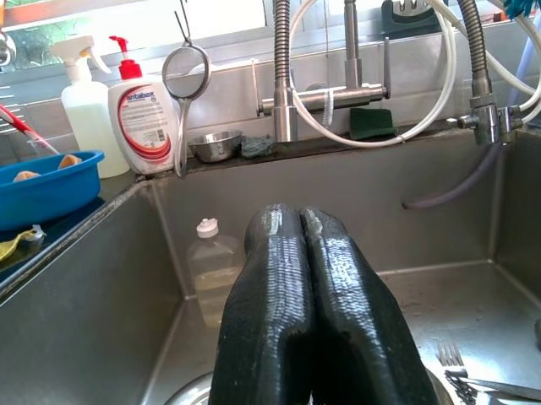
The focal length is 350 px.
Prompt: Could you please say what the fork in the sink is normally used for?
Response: Eating food

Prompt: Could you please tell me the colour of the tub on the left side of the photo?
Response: Blue

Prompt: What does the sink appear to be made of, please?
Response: The sink appears to be made of stainless steel.

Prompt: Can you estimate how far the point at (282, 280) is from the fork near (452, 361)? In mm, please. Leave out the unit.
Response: 436

